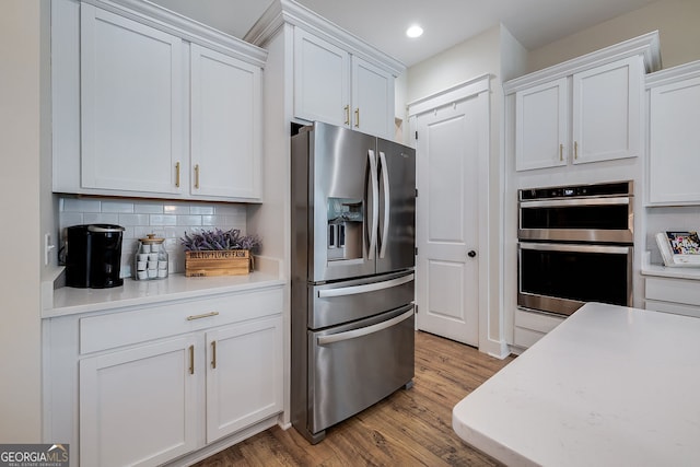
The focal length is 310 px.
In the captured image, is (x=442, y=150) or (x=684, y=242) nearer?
(x=684, y=242)

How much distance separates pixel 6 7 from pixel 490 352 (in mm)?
3625

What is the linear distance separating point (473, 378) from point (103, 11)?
3.32 metres

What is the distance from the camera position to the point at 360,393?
195cm

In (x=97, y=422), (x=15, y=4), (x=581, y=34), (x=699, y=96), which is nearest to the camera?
(x=15, y=4)

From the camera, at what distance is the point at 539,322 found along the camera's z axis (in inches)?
107

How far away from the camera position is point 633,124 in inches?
90.4

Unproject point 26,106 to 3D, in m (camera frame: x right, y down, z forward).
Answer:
(-1.14, -0.45, 1.10)

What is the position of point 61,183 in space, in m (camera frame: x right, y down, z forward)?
(-1.39, -0.24, 1.51)

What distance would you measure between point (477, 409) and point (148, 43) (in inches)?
87.9

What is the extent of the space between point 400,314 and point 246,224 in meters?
1.33

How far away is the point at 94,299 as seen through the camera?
54.4 inches

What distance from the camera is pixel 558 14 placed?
270 cm

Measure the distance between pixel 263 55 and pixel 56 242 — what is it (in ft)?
5.31

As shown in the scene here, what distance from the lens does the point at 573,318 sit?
110cm

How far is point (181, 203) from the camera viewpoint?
7.00 ft

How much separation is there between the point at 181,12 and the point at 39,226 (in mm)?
2090

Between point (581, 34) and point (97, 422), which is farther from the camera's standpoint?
point (581, 34)

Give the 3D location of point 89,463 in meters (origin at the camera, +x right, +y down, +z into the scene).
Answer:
(-1.09, 0.96, 1.31)

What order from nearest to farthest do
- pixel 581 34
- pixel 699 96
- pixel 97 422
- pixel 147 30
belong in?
pixel 97 422 < pixel 147 30 < pixel 699 96 < pixel 581 34

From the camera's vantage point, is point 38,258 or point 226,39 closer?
point 38,258

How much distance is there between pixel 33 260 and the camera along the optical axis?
1.13 metres

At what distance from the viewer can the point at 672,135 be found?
7.44ft
